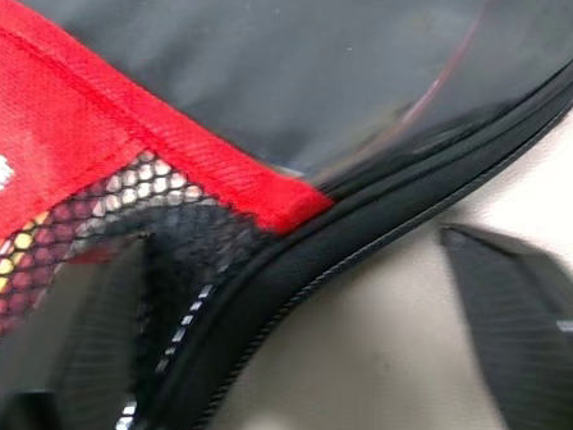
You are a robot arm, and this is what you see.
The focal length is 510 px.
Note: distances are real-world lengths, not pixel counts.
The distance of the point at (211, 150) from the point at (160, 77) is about 25mm.
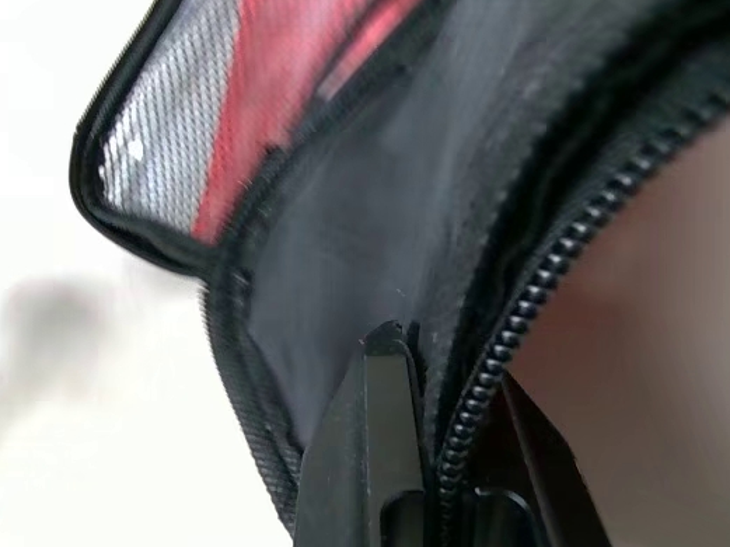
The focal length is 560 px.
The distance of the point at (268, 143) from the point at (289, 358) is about 73mm.
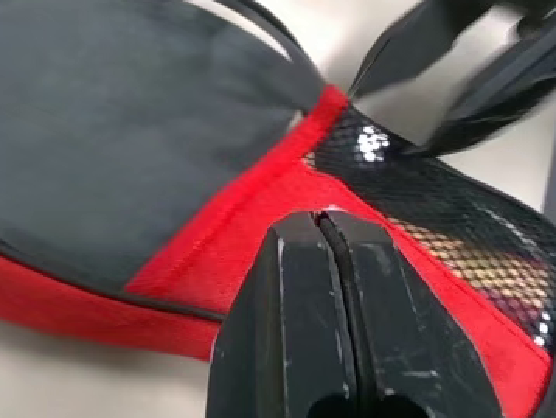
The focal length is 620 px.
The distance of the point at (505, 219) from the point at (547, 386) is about 58mm.
